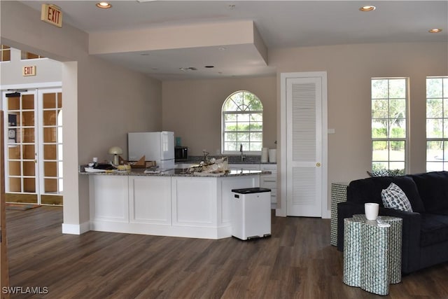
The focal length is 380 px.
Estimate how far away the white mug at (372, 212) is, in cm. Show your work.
Edge pixels: (371, 202), (371, 220)
Actual size ≈ 15.5 cm
Size in the image = 220 − 202 = 18 px
Distance from the camera = focal length × actual size ÷ size in the image = 380 × 15.5 ÷ 18 = 327.2 cm
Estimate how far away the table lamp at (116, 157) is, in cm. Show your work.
Edge pixels: (115, 146), (115, 166)
Actual size ≈ 29.2 cm
Size in the image = 166 − 146 = 20 px
Distance from the camera = focal length × actual size ÷ size in the image = 380 × 29.2 ÷ 20 = 554.8 cm
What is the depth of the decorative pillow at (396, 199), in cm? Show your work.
Edge pixels: (382, 202), (410, 202)
Actual size ≈ 28.3 cm
Size in the image = 410 − 382 = 28 px
Distance from the camera = focal length × actual size ÷ size in the image = 380 × 28.3 ÷ 28 = 384.1 cm
